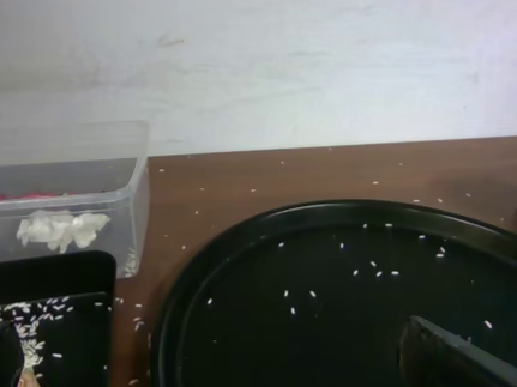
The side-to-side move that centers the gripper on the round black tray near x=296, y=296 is seven centimetres right.
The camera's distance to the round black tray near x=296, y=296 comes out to thirty-four centimetres.
